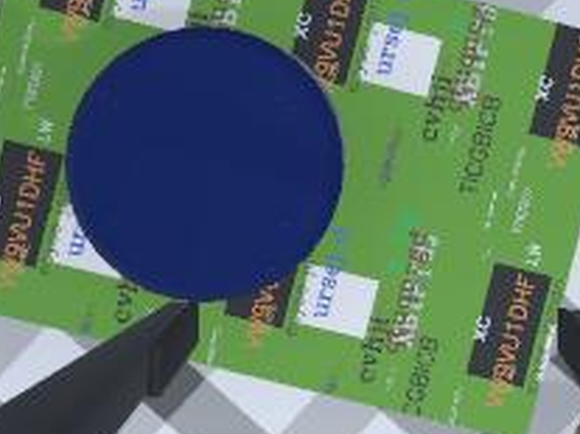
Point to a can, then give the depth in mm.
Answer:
(205,163), 215 mm

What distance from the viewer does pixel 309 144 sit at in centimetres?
21.1

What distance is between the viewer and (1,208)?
10.31 inches

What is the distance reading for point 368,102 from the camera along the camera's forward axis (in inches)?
9.47

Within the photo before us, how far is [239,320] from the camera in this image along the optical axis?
26.0 centimetres

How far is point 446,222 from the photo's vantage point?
24.6cm

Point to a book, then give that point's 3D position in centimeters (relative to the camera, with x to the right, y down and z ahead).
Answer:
(424,163), at (4.8, -1.9, 24.2)

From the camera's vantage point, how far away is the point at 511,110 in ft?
0.772
